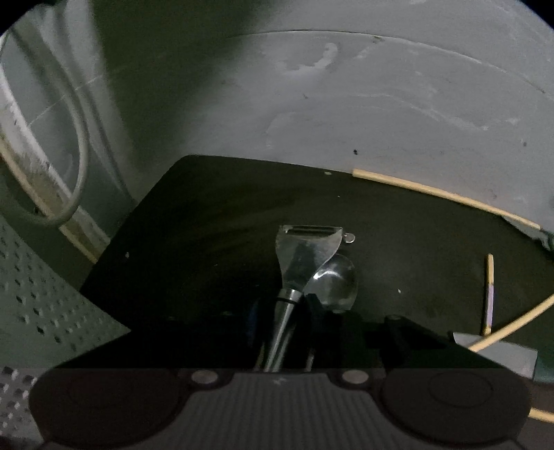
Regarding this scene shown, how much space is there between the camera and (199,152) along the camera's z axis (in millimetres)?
307

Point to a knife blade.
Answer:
(499, 350)

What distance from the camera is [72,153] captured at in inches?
13.30

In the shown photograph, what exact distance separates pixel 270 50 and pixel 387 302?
0.22 meters

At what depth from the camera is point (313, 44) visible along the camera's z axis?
0.529 ft

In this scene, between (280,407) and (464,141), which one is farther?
(464,141)

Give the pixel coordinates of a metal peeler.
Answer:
(305, 253)

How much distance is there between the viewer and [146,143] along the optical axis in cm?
32.3

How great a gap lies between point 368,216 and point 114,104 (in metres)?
0.37

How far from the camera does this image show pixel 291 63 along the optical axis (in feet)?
0.60

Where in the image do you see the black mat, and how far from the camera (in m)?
(208,225), 0.232 m

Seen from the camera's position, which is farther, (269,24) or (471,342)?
(269,24)

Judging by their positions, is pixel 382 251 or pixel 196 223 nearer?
pixel 382 251

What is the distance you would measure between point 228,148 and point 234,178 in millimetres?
46

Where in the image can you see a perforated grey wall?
(35,294)

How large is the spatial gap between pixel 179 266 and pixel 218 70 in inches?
7.41

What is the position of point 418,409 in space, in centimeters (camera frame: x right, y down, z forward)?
(3.0, 3.8, 4.1)

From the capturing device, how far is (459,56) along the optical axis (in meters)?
0.12

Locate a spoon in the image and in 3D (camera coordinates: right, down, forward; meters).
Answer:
[338,284], at (0.035, 0.028, 0.153)

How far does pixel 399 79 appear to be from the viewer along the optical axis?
0.16 meters

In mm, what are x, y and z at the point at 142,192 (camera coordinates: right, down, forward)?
(-268, -87, 441)

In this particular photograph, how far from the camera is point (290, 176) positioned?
10.31 inches
